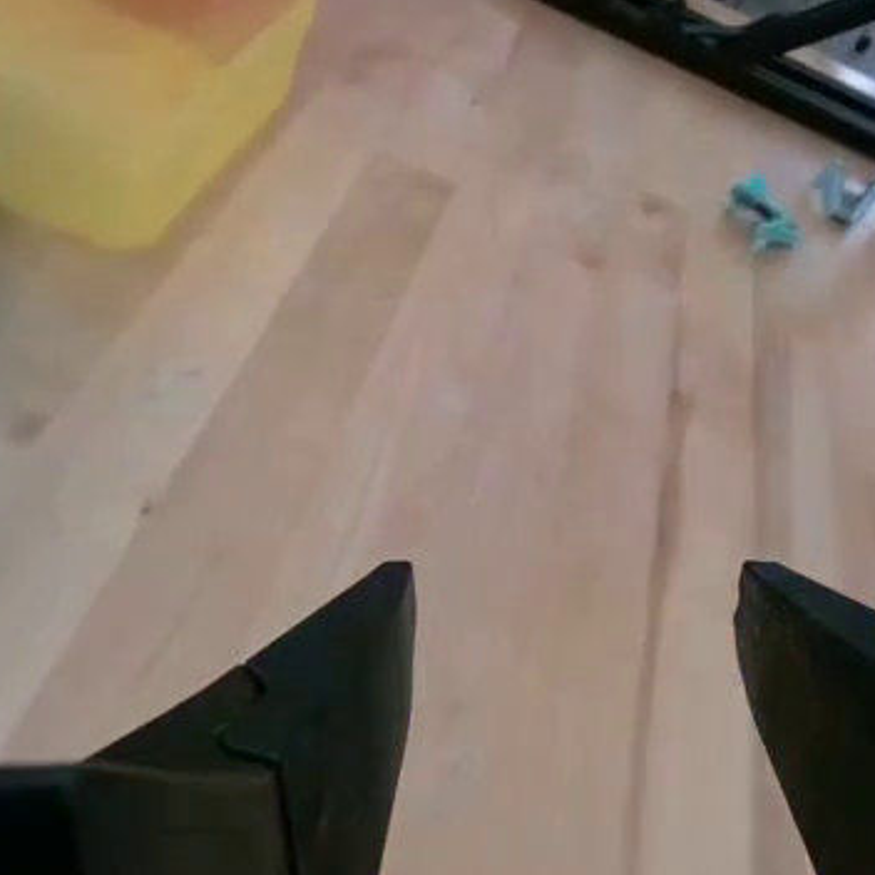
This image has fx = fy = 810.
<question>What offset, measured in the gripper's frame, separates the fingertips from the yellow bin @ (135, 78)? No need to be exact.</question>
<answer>left 20 cm, then up 9 cm, then forward 35 cm</answer>
